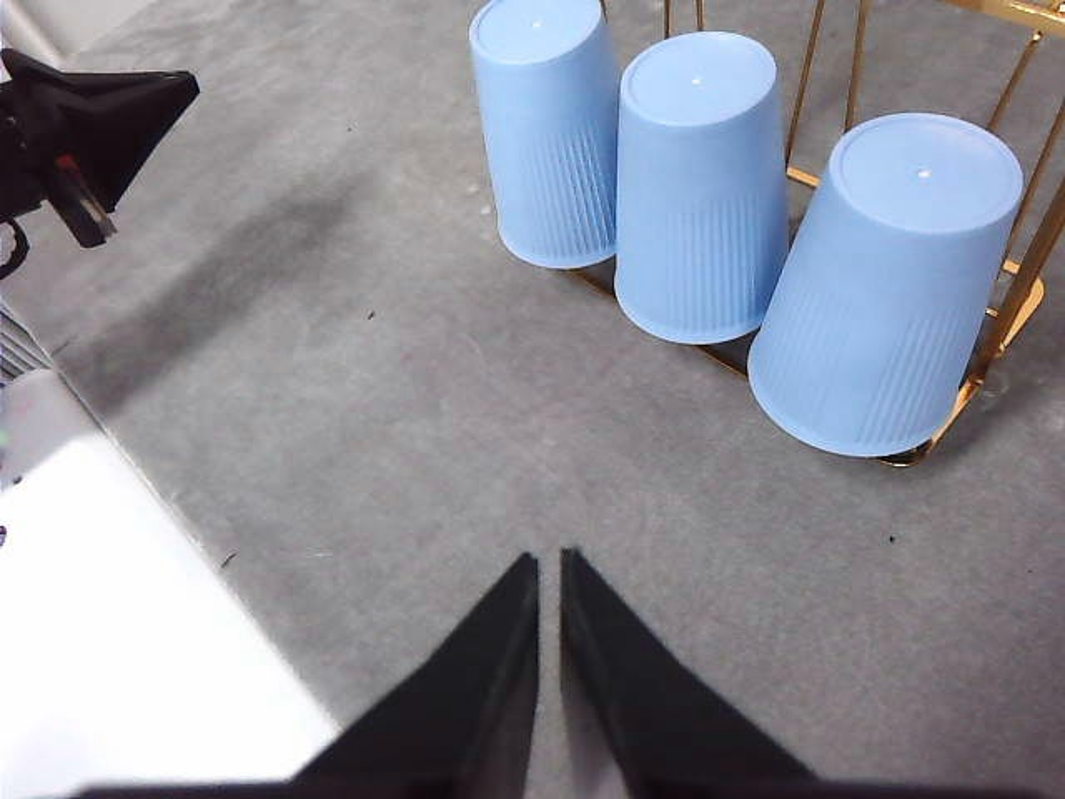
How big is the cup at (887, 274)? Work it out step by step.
Actual size ≈ 12.3 cm
Endpoints: (827, 449), (943, 117)
Size in pixels = √((943 − 827)² + (449 − 117)²) = 352 px
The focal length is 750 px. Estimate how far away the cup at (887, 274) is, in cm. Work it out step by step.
Distance = focal length × actual size ÷ size in pixels = 750 × 12.3 ÷ 352 = 26.2 cm
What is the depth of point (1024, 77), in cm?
43.6
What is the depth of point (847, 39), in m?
0.483
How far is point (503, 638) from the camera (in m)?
0.091
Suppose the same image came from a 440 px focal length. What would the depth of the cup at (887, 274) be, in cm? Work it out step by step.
Distance = focal length × actual size ÷ size in pixels = 440 × 12.3 ÷ 352 = 15.4 cm
